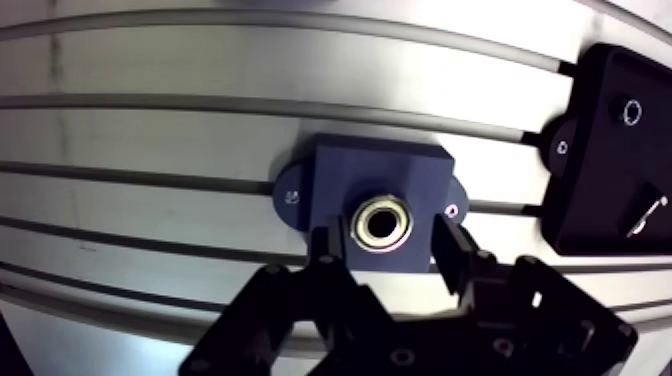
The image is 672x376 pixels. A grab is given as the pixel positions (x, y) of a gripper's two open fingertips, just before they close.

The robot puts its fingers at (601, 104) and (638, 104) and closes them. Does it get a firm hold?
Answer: Yes

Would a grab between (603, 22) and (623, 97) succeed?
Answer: No

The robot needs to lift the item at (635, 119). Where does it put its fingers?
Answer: [[599, 116], [638, 99]]

